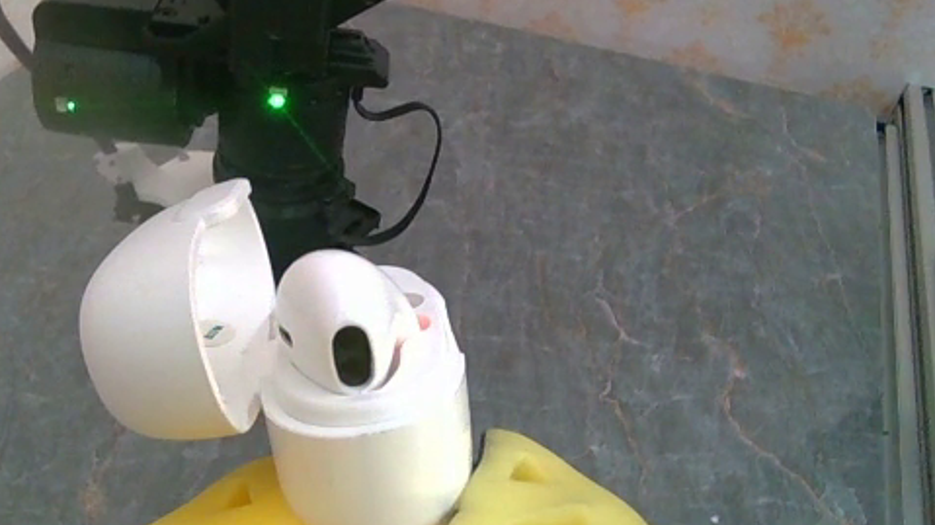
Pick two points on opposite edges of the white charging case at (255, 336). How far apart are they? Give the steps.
Physical span ≈ 4.2 cm
Opposite edges: (134, 229), (449, 509)
Apparent span = √((449 − 134)² + (509 − 229)²) = 421 px
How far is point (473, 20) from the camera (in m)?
0.76
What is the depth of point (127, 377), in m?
0.07
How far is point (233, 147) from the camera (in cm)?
32.7
